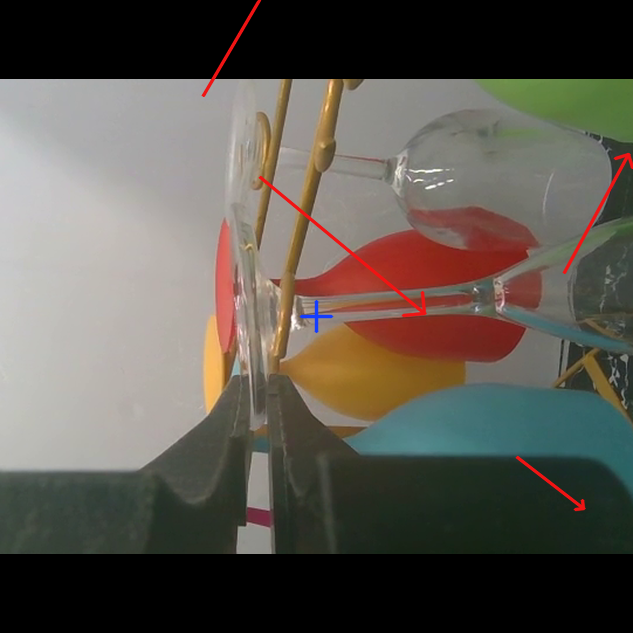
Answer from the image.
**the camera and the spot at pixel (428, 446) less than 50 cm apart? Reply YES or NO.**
YES

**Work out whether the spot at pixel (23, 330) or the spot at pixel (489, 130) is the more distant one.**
The spot at pixel (23, 330)

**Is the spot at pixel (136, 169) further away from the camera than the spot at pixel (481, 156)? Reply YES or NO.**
YES

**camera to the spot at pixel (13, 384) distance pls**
45.8 cm

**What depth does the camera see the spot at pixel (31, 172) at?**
45.9 cm

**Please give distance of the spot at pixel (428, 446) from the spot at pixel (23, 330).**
41.2 cm

